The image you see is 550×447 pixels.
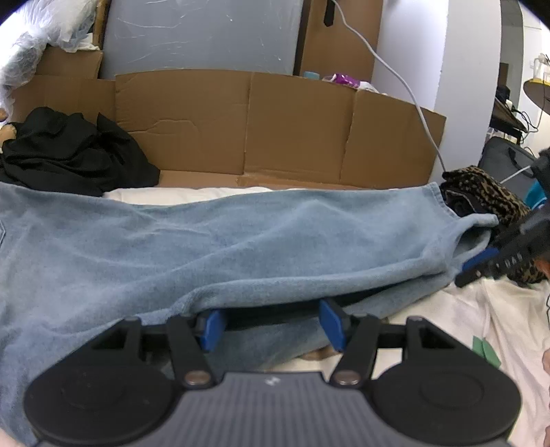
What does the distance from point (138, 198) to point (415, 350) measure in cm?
38.9

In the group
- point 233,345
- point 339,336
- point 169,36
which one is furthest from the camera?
point 169,36

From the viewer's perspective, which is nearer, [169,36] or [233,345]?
[233,345]

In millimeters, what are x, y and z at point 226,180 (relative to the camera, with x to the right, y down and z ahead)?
(-100, -117, 516)

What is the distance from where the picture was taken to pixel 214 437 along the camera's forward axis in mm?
38

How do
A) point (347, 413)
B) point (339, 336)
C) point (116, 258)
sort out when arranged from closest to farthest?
point (347, 413)
point (339, 336)
point (116, 258)

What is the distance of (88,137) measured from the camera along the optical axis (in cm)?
37.0

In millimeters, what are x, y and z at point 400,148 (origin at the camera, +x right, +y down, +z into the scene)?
(307, -213, 538)

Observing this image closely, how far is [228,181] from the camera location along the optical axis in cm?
50.8

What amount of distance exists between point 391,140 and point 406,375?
1.947 feet

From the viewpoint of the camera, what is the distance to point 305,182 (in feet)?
1.858

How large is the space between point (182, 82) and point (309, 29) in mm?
499

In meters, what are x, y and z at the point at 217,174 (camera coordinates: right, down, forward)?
(-0.125, -0.133, 0.535)

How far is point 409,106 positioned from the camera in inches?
18.84

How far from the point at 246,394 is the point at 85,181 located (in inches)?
16.05

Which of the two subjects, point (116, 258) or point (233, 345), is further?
point (116, 258)

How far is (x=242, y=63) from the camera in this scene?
48.2 cm

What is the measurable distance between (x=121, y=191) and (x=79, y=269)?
21.5 centimetres

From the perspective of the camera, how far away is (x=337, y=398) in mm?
50

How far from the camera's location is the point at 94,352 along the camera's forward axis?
0.058 metres

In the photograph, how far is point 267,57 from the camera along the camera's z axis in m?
0.489

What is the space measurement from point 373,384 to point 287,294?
0.093 m
